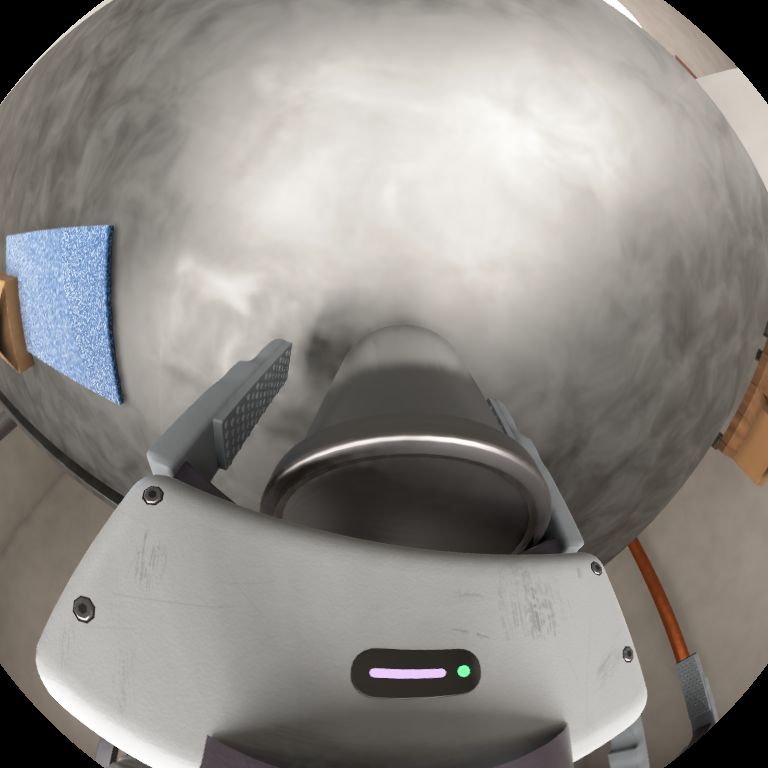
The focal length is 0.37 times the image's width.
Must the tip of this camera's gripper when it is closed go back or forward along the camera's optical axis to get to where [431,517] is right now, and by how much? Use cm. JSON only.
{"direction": "back", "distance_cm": 7.6}

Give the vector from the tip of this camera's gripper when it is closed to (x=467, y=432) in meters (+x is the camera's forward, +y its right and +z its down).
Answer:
(-0.088, 0.015, 0.008)

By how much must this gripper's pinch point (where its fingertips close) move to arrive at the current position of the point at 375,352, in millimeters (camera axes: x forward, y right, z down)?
(-27, -6, -16)

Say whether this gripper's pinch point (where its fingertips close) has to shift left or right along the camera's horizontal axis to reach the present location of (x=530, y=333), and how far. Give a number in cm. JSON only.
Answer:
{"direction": "right", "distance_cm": 8.6}

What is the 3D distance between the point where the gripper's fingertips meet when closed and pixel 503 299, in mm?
82

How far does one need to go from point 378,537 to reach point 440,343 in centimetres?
9.4

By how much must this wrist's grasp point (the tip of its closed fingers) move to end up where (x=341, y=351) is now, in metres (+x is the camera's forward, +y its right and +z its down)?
(0.020, -0.027, -0.022)

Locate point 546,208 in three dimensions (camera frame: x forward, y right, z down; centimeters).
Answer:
(12.1, 9.1, -9.8)

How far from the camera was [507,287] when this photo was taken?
0.473 ft

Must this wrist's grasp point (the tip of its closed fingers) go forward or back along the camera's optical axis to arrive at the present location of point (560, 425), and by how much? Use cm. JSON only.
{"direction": "forward", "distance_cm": 3.9}

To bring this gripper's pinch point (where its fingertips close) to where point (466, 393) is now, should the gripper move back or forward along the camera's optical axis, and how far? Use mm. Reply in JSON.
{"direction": "back", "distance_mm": 56}

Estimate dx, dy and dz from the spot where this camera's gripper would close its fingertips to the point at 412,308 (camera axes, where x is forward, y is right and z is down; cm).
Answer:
(0.7, 1.3, -4.4)

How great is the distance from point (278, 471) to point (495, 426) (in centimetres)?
6.2

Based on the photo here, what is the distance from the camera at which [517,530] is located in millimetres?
73

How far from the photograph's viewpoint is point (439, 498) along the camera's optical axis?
67 millimetres

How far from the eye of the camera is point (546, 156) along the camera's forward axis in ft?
0.35

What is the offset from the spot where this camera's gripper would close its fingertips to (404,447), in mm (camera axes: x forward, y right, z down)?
(-89, 2, 10)

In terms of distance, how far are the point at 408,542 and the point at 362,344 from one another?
0.10m

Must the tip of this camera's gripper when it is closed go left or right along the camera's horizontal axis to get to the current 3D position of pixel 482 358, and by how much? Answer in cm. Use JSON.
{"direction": "right", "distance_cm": 5.7}

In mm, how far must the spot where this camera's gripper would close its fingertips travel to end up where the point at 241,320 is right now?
100
